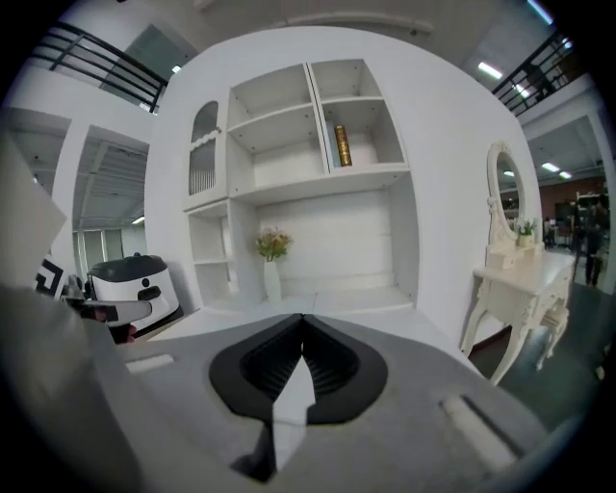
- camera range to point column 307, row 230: 73 centimetres
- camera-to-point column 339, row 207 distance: 69 centimetres
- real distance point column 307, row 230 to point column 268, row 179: 35 centimetres
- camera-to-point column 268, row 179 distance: 74 centimetres
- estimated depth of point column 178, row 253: 92 centimetres
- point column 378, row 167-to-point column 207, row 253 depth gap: 27 centimetres
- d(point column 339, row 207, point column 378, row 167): 29 centimetres
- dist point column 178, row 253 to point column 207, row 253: 51 centimetres
